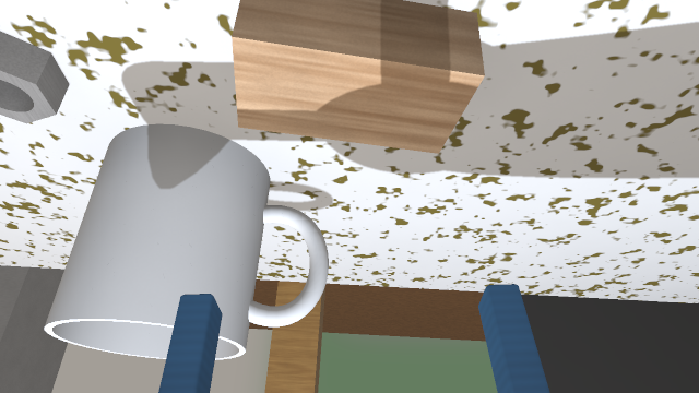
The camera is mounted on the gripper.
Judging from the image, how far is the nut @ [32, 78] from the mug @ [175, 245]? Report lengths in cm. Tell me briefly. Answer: ~8.4 cm
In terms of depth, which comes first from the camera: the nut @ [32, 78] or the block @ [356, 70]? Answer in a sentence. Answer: The block is nearer the lens.
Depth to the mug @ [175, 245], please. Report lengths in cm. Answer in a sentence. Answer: It's roughly 20.2 cm from the lens.
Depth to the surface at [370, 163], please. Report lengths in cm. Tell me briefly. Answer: Estimated at 25.1 cm.
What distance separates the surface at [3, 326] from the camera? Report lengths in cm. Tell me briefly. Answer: Close to 164.8 cm.
